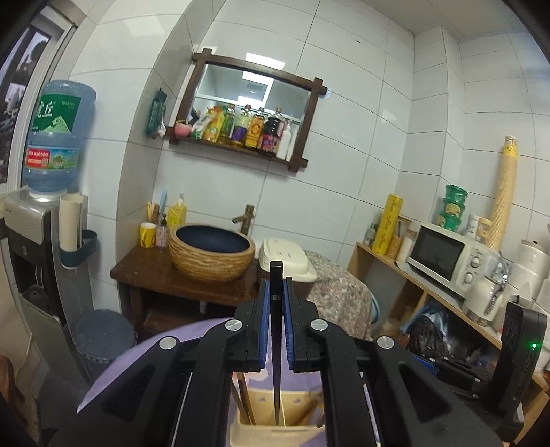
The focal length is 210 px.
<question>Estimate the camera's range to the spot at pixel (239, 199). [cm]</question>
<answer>113.0 cm</answer>
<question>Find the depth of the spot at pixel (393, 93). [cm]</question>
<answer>112.7 cm</answer>
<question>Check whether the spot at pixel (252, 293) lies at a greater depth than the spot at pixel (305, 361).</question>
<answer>yes</answer>
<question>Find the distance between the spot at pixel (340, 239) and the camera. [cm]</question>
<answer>131.0 cm</answer>
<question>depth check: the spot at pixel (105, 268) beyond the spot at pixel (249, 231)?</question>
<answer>no</answer>
